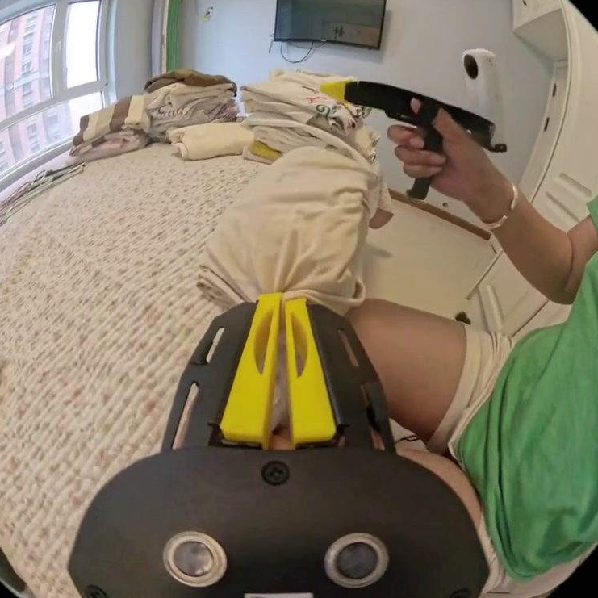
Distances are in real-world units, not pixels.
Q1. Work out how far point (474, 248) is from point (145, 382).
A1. 8.4 feet

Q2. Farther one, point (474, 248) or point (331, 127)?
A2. point (474, 248)

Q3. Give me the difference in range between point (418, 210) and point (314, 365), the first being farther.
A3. 6.6 feet

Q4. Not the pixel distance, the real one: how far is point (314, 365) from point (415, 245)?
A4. 5.9 feet

